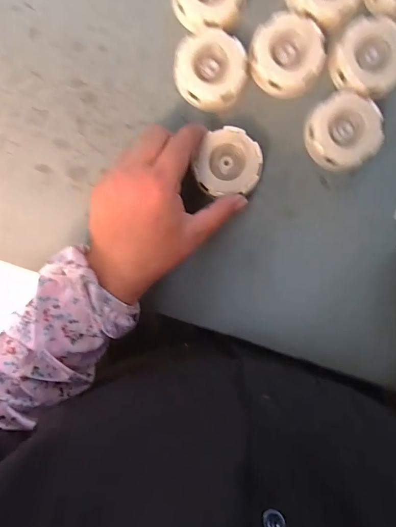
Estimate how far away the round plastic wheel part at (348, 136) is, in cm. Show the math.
Opposite edges: (303, 133), (384, 133)
Physical size: about 7.1 cm
Apparent size = 384 - 303 = 81 px
Focal length: about 380 px
Distance = focal length * physical size / apparent size = 380 * 7.1 / 81 = 33.3 cm
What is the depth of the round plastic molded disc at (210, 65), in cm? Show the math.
Opposite edges: (212, 28), (212, 112)
Physical size: about 7.4 cm
Apparent size = 112 - 28 = 84 px
Distance = focal length * physical size / apparent size = 380 * 7.4 / 84 = 33.5 cm
